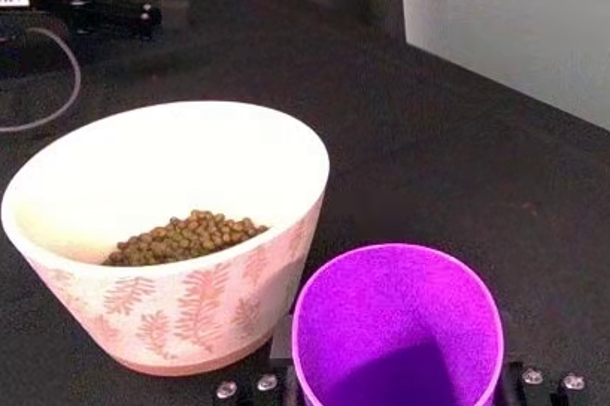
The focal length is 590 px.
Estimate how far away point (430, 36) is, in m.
1.011
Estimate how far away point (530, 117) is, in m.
0.449
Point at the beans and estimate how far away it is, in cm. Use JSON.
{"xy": [184, 238], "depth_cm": 30.1}
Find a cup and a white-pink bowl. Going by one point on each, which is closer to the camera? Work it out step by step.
Cup: at (397, 360), depth: about 16.8 cm
White-pink bowl: at (199, 305), depth: about 21.2 cm
Compare the depths: 16.8 < 21.2
Closer to the camera: cup
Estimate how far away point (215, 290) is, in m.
0.210
